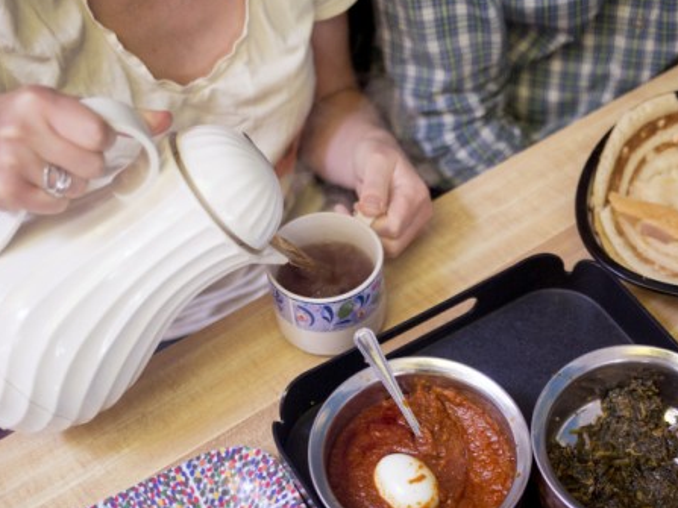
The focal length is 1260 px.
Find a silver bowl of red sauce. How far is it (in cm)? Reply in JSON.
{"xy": [446, 448], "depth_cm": 79.3}
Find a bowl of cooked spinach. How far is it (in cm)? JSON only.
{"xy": [639, 449], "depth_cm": 78.6}
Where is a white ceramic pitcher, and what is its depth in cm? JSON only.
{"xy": [96, 275], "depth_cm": 71.7}
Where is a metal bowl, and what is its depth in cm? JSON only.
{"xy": [376, 393], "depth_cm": 80.7}
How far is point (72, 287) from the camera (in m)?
0.71
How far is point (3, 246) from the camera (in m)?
0.71
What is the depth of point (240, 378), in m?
0.86
